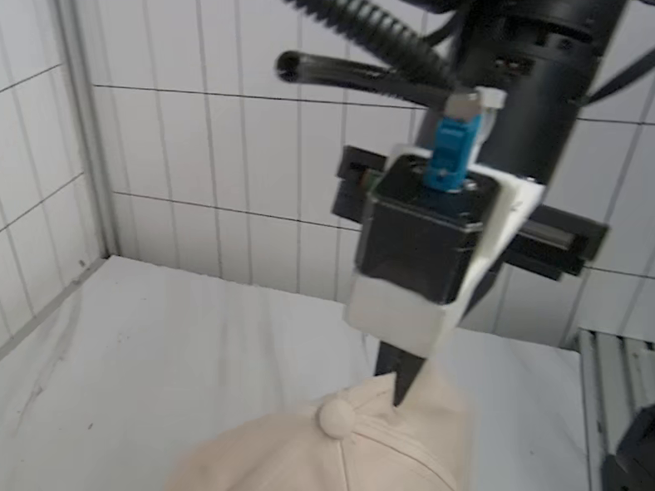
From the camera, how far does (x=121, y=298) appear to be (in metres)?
0.780

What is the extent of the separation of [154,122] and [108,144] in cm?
9.7

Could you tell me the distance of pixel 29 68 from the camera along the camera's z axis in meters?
0.716

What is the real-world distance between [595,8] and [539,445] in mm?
496

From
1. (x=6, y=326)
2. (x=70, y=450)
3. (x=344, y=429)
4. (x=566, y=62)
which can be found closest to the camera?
(x=566, y=62)

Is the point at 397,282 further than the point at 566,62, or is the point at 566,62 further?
the point at 566,62

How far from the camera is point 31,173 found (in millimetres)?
738

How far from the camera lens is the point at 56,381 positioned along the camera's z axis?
0.626m

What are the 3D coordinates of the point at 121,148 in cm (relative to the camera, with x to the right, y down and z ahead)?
(-32.1, -14.3, 84.0)

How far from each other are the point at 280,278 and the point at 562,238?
0.642 meters

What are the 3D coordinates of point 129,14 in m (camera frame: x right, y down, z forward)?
(-0.269, -0.293, 0.743)

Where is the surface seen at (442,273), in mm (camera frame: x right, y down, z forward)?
(29, 8, 167)

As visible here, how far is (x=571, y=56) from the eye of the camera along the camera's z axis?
0.242 m

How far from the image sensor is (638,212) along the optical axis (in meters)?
0.717

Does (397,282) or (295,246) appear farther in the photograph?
(295,246)

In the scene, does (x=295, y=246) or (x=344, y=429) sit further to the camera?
(x=295, y=246)

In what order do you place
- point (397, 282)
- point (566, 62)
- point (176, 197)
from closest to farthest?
point (397, 282)
point (566, 62)
point (176, 197)

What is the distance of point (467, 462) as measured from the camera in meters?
0.299

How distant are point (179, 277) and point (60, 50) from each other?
35.8 cm

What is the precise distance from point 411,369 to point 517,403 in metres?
0.466

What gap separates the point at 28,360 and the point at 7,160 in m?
0.258

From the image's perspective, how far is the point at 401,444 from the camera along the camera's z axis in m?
0.272

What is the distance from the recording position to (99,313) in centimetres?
74.6
